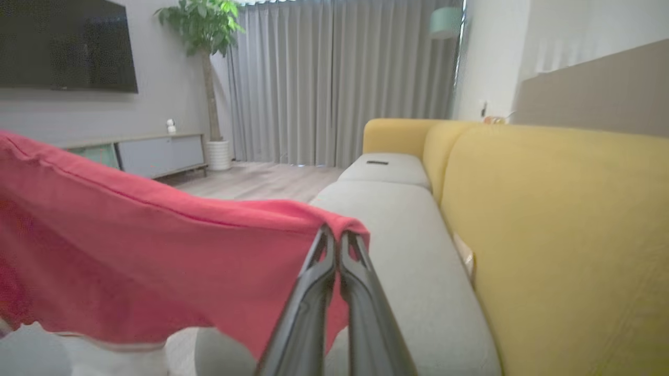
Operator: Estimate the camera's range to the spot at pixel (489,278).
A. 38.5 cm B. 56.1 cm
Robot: B.
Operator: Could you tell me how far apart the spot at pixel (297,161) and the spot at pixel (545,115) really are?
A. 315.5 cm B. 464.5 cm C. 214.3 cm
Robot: A.
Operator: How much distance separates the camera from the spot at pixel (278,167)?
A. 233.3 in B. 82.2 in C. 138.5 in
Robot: C.
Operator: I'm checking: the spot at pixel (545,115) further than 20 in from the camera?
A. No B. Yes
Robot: B.
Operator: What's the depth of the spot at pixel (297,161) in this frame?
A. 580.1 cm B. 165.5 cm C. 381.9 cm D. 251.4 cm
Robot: C.
